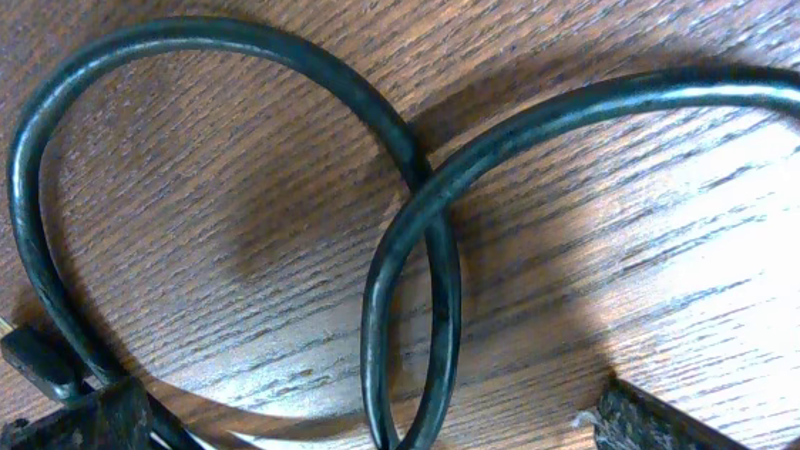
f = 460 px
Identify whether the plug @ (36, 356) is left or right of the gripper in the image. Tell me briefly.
From what I can see, left.
